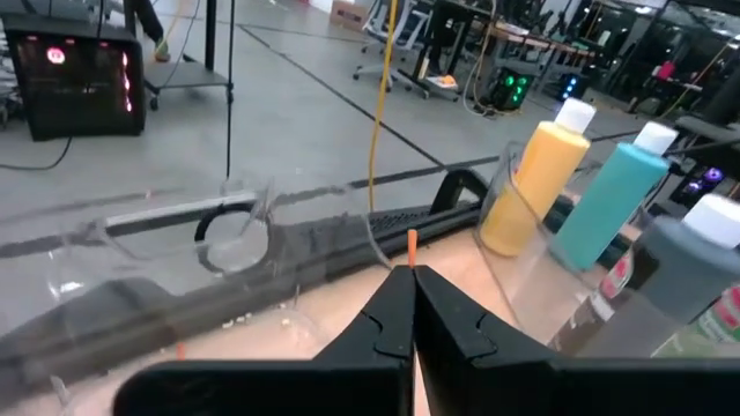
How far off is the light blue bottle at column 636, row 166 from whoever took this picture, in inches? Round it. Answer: ~14in
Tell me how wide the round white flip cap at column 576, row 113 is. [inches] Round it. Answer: ~1in
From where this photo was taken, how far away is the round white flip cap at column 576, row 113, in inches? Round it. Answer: ~13in
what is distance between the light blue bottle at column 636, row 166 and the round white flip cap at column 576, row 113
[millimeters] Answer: ~85mm
